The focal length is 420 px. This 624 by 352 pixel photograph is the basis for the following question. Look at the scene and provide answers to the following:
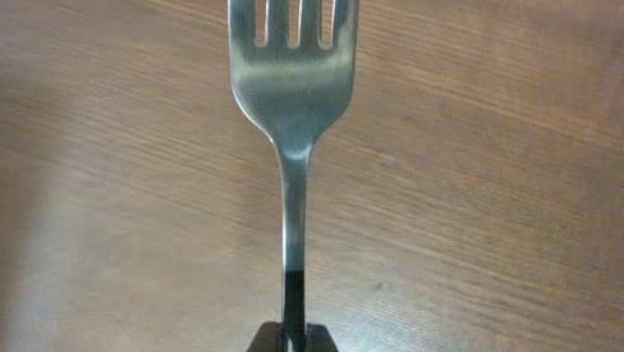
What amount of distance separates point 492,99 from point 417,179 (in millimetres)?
54

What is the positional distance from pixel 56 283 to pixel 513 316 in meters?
0.24

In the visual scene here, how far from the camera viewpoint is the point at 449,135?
0.21 meters

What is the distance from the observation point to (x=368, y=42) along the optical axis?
208mm

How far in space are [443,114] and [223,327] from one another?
0.16 m

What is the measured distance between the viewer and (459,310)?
217 mm

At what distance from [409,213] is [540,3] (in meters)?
0.12

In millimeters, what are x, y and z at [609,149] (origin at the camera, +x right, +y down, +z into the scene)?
(147, -13, 213)

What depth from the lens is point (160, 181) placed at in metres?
0.21

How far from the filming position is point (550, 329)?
0.22 m

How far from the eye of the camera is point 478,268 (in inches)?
8.50

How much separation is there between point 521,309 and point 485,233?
0.04 metres

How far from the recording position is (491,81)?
21.0 cm

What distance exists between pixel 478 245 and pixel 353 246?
0.06 meters

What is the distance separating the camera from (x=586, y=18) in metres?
0.21

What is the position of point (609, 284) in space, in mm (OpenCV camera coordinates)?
(152, 56, 217)

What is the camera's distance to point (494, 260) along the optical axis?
21.6cm

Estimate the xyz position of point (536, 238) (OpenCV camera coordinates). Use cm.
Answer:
(11.4, 3.2, 21.5)
